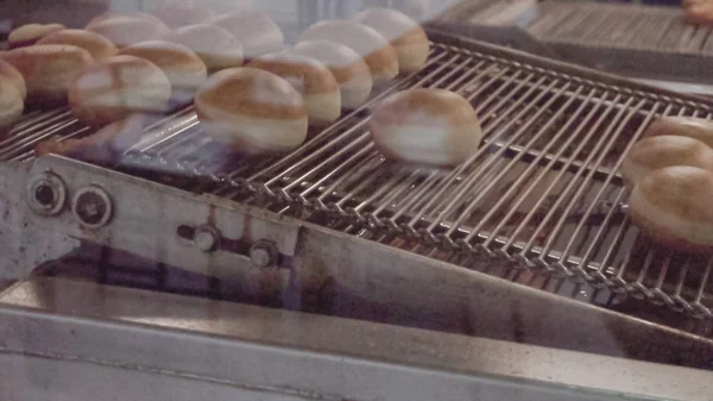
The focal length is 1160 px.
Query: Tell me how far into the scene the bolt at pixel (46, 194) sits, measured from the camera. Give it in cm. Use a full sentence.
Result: In camera coordinates, the bolt at pixel (46, 194) has a depth of 86.1cm.
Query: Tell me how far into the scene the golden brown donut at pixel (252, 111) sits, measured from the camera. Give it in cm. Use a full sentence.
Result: In camera coordinates, the golden brown donut at pixel (252, 111) has a depth of 93.7cm.
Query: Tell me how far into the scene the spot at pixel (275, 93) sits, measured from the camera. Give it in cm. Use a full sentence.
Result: In camera coordinates, the spot at pixel (275, 93) has a depth of 96.2cm.
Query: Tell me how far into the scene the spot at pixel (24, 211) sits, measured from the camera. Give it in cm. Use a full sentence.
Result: In camera coordinates, the spot at pixel (24, 211) has a depth of 87.7cm.
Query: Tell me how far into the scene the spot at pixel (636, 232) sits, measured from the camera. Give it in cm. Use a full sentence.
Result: In camera coordinates, the spot at pixel (636, 232) has a depth of 94.8cm.
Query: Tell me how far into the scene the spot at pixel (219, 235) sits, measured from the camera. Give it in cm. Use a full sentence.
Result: In camera coordinates, the spot at pixel (219, 235) has a depth of 84.6cm.
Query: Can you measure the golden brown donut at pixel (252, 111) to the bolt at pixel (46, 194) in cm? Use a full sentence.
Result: The distance of the golden brown donut at pixel (252, 111) from the bolt at pixel (46, 194) is about 17.7cm.
